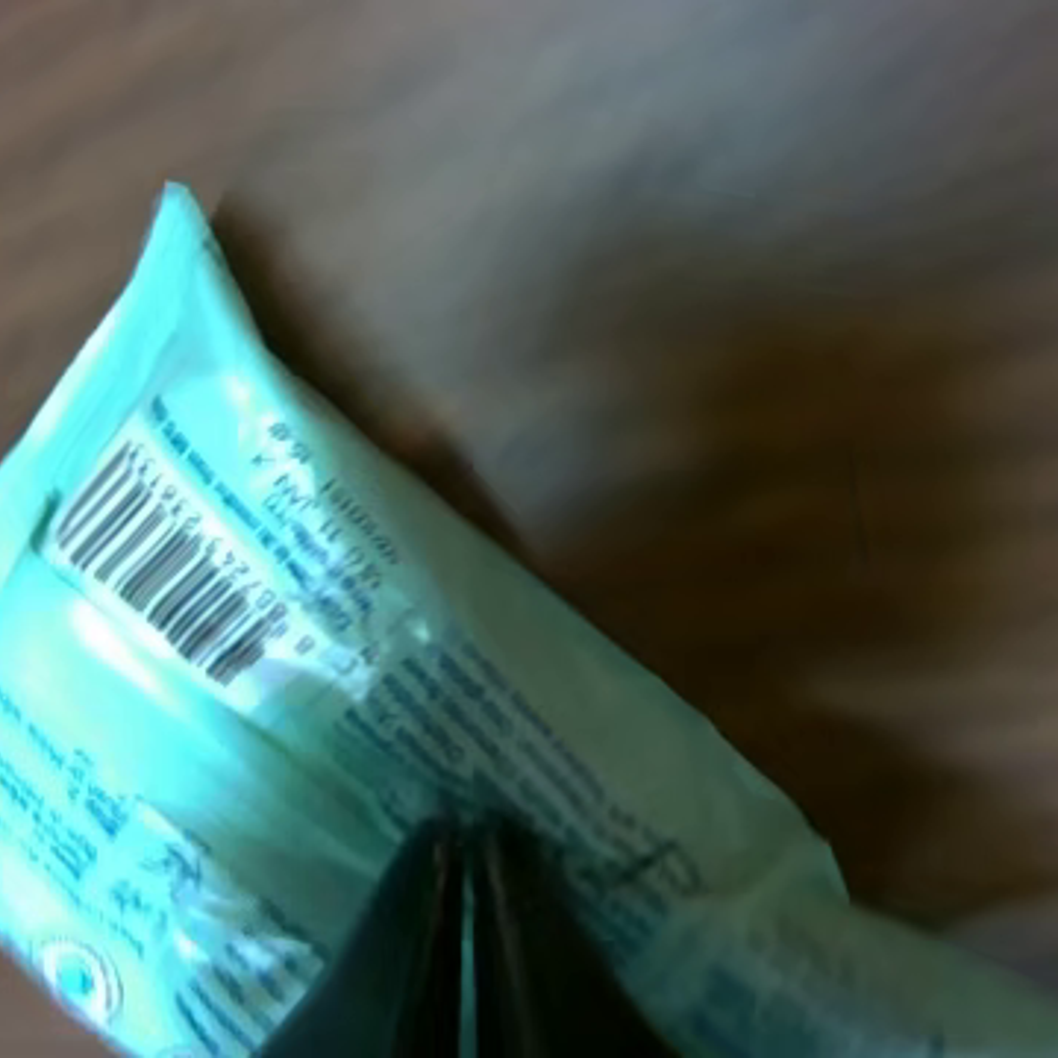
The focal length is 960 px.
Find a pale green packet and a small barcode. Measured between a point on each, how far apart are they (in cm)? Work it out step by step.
Pale green packet: pixel (227, 665), depth: about 9.4 cm
Small barcode: pixel (136, 542), depth: about 9.4 cm
Difference across the image: about 1.5 cm
Depth difference = 9.4 - 9.4 = 0.0 cm
Distance = sqrt(difference across the image^2 + depth difference^2) = sqrt(1.5^2 + 0.0^2) = 1.5 cm
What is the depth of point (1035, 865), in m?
0.101
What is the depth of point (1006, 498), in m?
0.094
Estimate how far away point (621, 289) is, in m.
0.097
